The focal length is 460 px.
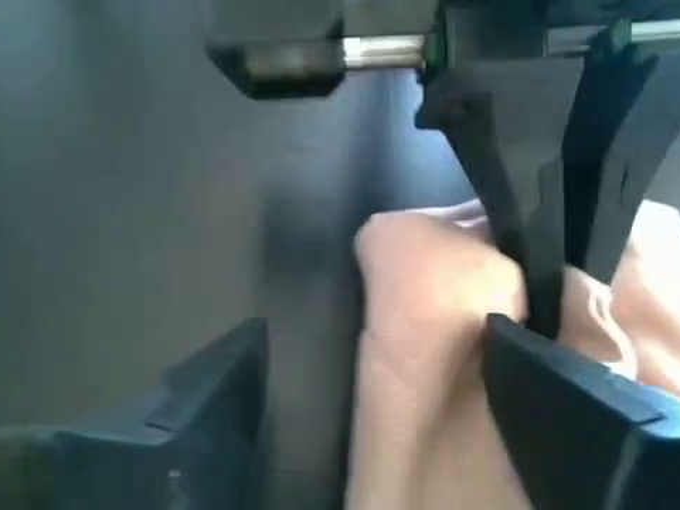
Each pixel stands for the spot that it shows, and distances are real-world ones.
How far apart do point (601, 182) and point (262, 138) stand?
12.1 cm

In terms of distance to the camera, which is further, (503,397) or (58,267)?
(58,267)

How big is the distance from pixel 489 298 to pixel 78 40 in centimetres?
20.5

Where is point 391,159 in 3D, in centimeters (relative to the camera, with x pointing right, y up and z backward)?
(2.0, 3.8, -18.3)

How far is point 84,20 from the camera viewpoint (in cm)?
20.9

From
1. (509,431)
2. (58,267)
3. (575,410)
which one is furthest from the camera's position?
(58,267)

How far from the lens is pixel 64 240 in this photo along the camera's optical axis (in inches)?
6.02

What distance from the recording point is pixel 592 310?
112mm

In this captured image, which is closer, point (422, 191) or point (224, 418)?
point (224, 418)

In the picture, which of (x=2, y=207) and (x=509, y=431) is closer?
(x=509, y=431)

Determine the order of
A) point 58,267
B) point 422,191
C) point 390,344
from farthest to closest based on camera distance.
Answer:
point 422,191, point 58,267, point 390,344

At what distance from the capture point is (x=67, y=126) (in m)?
0.177

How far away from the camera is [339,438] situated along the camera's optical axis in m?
0.129

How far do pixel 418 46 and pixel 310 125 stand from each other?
0.087 m

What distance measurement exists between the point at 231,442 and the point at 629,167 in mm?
109

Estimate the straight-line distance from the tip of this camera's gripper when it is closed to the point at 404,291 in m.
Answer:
0.015

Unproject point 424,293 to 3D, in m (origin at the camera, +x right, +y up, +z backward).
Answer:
(0.021, -0.010, -0.115)

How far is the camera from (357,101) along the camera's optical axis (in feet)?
0.649

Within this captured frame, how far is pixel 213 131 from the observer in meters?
0.183

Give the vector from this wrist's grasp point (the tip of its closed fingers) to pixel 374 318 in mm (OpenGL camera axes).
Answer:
(0, 3, -11)

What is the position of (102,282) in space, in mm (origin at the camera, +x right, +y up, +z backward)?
(-76, -9, -147)

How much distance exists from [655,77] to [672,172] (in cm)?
11.4

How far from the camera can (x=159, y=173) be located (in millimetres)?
170

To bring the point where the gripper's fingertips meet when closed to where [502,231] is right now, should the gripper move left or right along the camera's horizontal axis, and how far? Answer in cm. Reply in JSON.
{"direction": "right", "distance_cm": 3.2}

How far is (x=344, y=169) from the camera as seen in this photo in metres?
0.179

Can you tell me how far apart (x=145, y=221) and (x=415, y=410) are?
11.0 cm

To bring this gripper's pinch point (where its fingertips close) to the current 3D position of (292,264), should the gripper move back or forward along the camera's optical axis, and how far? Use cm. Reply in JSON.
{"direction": "forward", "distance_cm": 4.7}
